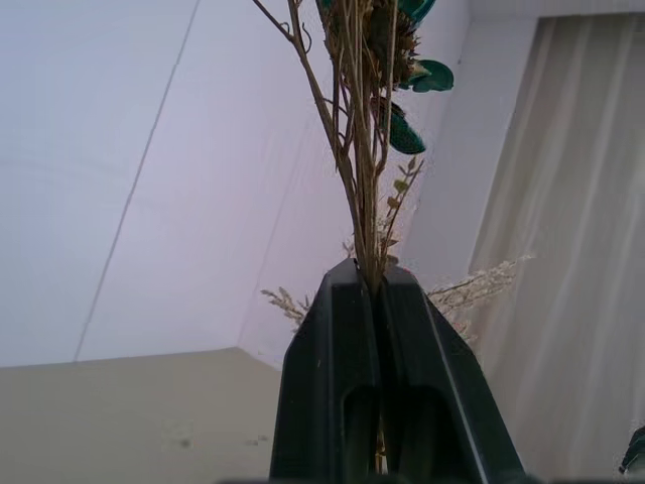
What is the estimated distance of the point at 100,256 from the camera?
24.40 inches

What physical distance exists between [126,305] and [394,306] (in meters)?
0.71

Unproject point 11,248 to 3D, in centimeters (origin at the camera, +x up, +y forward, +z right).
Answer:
(-0.5, 51.0, -40.6)

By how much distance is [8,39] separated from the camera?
1.495 ft

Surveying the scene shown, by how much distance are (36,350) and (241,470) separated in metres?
0.35

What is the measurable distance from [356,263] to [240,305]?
35.33 inches

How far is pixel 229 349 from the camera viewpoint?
987mm

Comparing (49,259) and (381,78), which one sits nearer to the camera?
(381,78)

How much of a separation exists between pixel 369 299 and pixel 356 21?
6.0 centimetres

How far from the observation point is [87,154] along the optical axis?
565mm

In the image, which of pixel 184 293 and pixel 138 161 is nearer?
pixel 138 161

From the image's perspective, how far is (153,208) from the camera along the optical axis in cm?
68.2

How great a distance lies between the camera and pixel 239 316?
3.137ft

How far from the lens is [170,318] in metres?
0.78

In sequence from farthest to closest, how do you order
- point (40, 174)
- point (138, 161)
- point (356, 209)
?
point (138, 161) > point (40, 174) > point (356, 209)

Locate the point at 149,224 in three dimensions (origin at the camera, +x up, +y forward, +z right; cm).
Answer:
(3.5, 68.2, -29.9)

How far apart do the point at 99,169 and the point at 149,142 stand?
0.308ft

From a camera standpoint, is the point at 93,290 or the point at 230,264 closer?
the point at 93,290

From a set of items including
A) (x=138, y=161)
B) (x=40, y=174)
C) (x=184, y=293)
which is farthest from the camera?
(x=184, y=293)

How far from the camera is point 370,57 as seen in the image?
0.09 metres

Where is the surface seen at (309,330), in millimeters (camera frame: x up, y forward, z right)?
(-15, 71, -2)

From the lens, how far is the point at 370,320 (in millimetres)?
71

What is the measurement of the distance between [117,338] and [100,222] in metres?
0.21
